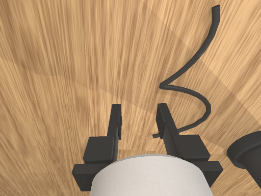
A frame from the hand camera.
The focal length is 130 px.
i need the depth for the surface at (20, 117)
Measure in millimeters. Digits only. 179
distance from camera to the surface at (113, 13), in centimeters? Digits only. 11.6
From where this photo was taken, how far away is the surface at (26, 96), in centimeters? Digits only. 16.1
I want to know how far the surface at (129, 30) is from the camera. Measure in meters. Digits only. 0.124
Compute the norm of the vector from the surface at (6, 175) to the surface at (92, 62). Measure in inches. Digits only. 12.3
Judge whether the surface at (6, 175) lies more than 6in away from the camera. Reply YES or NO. YES
